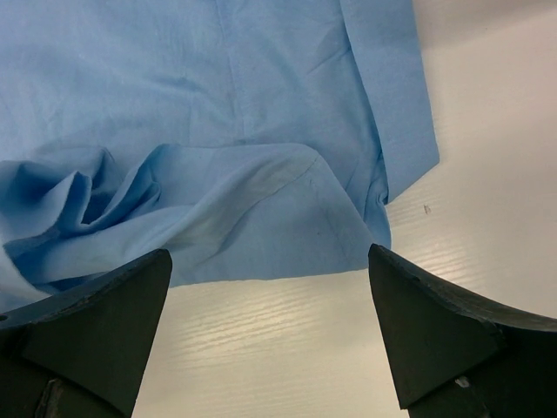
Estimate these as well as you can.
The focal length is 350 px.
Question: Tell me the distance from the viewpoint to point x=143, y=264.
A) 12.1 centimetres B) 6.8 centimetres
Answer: A

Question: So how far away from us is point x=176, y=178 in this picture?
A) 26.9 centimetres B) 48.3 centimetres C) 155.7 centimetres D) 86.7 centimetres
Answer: A

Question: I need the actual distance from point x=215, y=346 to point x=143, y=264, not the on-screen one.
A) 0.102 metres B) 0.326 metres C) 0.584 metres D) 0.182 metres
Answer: D

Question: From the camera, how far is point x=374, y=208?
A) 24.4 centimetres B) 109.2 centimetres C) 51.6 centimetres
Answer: A

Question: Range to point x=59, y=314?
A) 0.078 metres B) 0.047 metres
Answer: A

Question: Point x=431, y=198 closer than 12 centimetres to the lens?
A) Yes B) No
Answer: B

